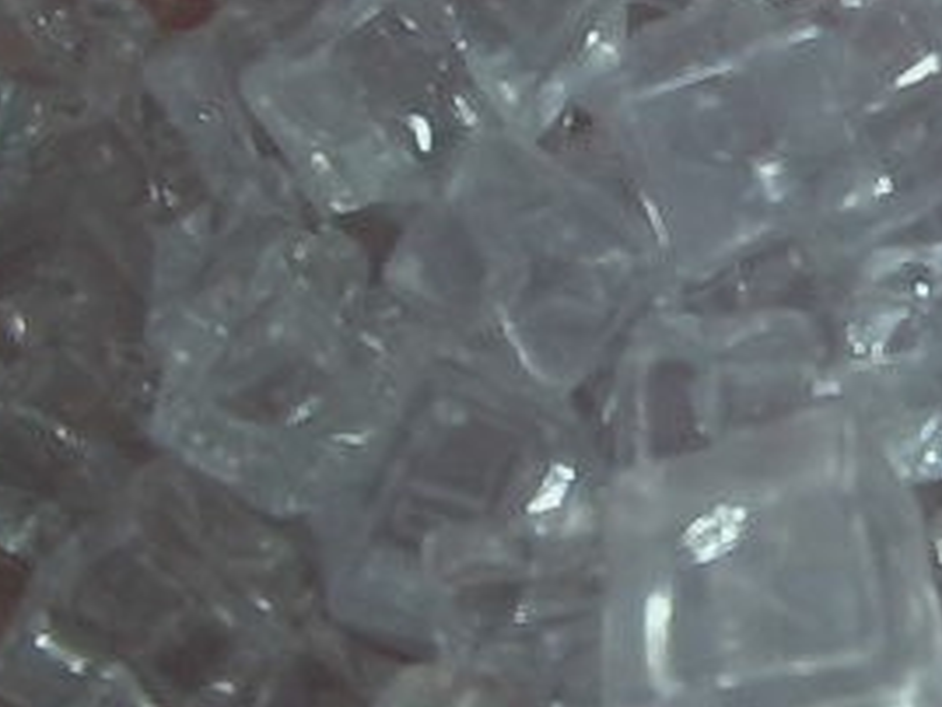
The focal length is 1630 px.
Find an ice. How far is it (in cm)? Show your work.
Pixel: (772, 614)
Edges: (608, 622), (925, 562)
Apparent size = √((925 − 608)² + (622 − 562)²) = 323 px
True size ≈ 2.8 cm
Distance = focal length × true size ÷ apparent size = 1630 × 2.8 ÷ 323 = 14.1 cm
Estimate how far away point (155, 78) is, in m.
0.193
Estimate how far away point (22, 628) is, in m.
0.143
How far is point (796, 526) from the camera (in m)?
0.145
